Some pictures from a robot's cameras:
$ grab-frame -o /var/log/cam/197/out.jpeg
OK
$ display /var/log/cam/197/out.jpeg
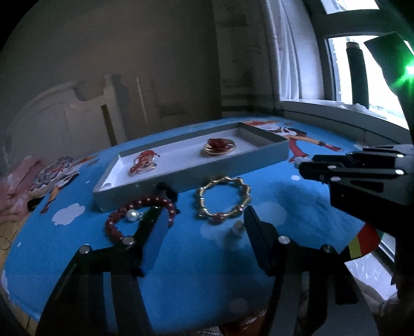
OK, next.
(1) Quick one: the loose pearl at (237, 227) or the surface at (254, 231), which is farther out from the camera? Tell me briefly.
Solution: I'd go with the loose pearl at (237, 227).
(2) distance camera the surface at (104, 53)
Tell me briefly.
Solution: I'd say 68.2 centimetres.
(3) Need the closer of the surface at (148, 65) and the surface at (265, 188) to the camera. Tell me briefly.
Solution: The surface at (265, 188) is in front.
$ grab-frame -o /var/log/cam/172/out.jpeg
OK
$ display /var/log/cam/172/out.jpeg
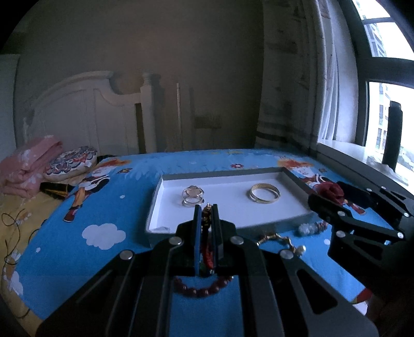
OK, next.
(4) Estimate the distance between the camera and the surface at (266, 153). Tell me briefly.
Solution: The camera is 56.8 centimetres from the surface at (266, 153).
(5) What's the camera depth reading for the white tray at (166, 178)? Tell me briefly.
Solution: Roughly 33.5 centimetres.
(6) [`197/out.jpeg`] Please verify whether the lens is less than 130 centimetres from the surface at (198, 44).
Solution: yes
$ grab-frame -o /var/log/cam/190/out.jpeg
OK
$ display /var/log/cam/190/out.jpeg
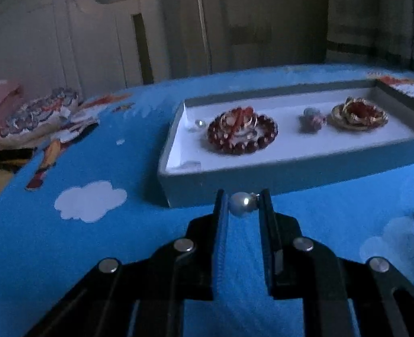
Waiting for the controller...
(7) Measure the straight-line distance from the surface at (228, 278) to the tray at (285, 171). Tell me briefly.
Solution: Approximately 8.6 centimetres.
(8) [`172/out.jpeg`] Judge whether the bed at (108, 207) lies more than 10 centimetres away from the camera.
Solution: yes
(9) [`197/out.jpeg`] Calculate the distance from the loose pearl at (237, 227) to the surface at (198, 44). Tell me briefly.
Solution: It's about 113.2 centimetres.
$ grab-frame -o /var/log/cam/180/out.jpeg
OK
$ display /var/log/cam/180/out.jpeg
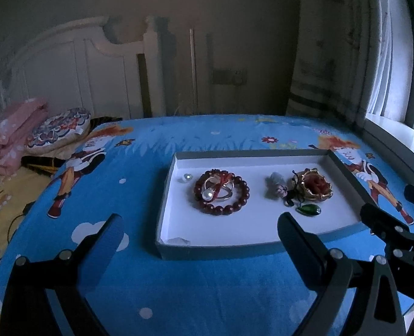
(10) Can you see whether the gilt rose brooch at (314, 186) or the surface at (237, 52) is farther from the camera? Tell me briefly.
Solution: Looks like the surface at (237, 52).
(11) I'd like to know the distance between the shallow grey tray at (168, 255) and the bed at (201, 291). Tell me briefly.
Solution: approx 5.0 centimetres
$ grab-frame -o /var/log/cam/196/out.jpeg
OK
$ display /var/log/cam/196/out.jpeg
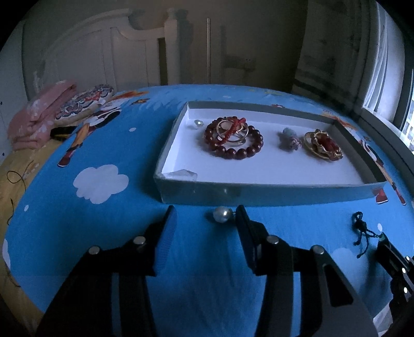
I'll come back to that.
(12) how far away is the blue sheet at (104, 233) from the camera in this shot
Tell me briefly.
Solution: It's roughly 11.1 centimetres from the lens.
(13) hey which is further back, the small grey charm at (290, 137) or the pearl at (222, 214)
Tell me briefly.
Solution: Looks like the small grey charm.
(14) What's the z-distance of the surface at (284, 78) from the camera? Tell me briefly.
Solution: 76.7 centimetres.
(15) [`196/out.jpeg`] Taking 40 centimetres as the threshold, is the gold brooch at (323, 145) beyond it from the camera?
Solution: no
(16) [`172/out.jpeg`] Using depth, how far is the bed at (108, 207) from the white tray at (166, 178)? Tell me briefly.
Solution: Best guess: 13.8 centimetres.
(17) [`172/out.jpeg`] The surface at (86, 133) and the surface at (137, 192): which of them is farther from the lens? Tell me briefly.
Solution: The surface at (86, 133) is further.
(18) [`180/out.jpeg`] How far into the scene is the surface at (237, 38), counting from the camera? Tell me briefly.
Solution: Looks like 76.8 centimetres.
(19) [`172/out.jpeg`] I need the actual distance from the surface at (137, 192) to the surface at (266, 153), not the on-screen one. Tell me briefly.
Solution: Just about 46.2 centimetres.
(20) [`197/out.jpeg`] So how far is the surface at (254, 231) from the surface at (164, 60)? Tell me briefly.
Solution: Around 109.3 centimetres.
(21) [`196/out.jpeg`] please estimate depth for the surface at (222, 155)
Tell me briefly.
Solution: The surface at (222, 155) sits about 18.2 centimetres away.
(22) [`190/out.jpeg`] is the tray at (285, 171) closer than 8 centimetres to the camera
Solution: no
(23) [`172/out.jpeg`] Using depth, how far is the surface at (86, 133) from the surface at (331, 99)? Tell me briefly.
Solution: That's roughly 147.2 centimetres.
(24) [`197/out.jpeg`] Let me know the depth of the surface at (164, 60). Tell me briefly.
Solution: Its depth is about 83.0 centimetres.
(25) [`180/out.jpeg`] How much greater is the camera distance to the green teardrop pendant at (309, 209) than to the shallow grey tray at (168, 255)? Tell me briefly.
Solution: 5.1 centimetres.
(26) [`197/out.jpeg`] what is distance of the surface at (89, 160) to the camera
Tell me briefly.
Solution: Roughly 41.7 centimetres from the viewpoint.
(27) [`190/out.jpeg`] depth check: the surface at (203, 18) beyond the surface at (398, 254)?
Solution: yes
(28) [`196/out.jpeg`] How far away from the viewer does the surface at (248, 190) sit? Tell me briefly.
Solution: Somewhere near 11.7 centimetres.
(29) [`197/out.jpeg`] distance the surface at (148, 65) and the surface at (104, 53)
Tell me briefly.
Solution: I get 34.8 centimetres.
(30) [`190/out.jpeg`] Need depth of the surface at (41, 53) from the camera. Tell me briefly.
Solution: I'd estimate 90.8 centimetres.
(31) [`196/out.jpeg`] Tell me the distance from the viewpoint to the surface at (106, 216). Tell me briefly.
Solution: The surface at (106, 216) sits about 12.4 centimetres away.
